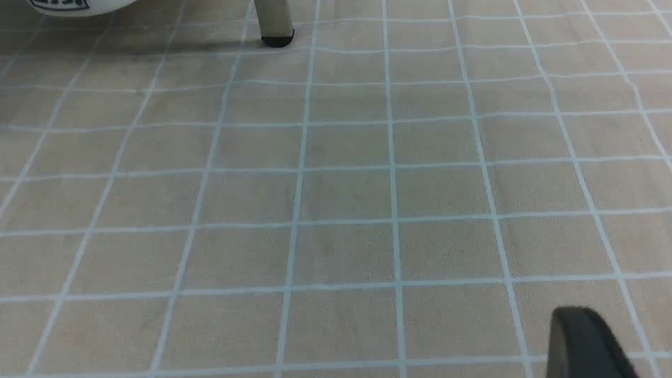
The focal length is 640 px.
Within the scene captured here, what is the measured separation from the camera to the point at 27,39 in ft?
1.489

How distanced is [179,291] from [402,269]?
3.85 inches

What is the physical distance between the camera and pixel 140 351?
0.262 m

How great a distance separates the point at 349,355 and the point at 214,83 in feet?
0.693

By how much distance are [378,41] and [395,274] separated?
0.644 ft

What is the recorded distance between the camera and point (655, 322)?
0.250 meters

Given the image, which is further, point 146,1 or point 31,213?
point 146,1

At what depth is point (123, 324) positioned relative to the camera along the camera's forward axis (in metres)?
0.273

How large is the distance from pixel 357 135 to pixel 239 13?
6.38 inches

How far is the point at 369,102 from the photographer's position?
1.224 ft

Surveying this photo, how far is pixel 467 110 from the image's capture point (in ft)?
1.183

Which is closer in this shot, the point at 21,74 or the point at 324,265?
the point at 324,265

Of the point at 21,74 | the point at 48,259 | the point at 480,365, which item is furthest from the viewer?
the point at 21,74

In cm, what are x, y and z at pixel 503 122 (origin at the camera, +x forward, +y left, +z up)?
(35.0, -9.3, 3.7)

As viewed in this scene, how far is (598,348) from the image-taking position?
0.314 feet

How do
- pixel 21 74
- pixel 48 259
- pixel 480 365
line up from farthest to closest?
pixel 21 74 > pixel 48 259 > pixel 480 365

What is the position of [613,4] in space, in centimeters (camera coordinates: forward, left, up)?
(43.3, -19.1, 12.7)

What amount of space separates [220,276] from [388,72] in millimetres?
175

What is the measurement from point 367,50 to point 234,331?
0.718ft

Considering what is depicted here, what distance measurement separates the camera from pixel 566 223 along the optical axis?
0.957 ft

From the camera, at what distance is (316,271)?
0.284m

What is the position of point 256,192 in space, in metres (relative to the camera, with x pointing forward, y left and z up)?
(0.324, 0.040, -0.002)

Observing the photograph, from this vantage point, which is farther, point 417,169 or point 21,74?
point 21,74
